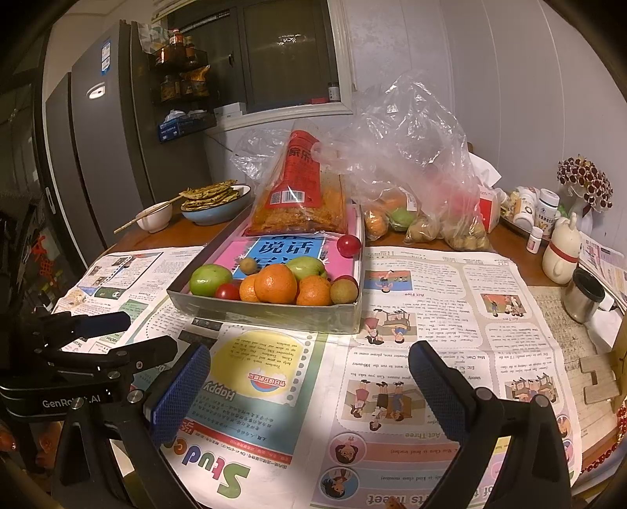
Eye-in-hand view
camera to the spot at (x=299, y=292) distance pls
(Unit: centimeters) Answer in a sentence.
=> The estimated depth of the spot at (x=299, y=292) from the camera is 22.8 cm.
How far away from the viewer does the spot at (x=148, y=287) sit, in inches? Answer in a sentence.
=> The spot at (x=148, y=287) is at a depth of 13.1 in.
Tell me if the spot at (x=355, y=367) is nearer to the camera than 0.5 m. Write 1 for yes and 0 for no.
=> 1
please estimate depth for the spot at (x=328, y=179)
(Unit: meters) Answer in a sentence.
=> The estimated depth of the spot at (x=328, y=179) from the camera is 0.404 m.
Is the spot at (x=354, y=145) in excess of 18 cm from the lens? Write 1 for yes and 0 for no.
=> 1
